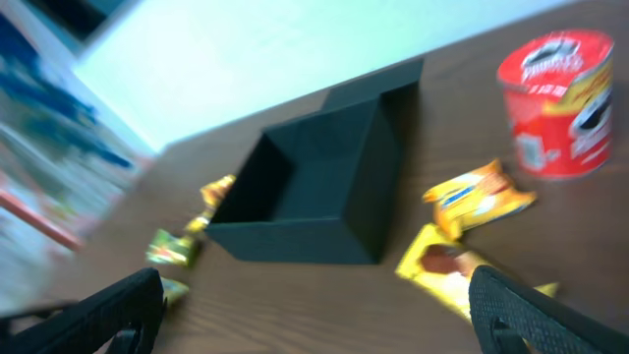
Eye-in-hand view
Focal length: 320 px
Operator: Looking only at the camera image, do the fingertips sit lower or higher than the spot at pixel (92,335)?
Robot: Higher
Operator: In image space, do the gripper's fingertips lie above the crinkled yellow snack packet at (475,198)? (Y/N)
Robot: N
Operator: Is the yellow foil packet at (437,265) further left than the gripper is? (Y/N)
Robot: N
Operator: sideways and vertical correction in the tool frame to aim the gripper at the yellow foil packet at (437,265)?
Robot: 10.2 cm to the right / 10.3 cm down
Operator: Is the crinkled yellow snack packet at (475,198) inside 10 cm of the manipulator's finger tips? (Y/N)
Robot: N
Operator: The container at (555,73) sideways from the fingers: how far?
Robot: 17.6 cm to the right
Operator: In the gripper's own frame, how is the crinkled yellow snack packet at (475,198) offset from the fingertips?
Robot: 14.2 cm to the right / 6.3 cm down / 17.5 cm forward
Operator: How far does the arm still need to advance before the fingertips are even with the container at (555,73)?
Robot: Approx. 16.8 cm
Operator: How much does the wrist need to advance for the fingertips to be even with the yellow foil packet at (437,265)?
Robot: Approx. 13.5 cm
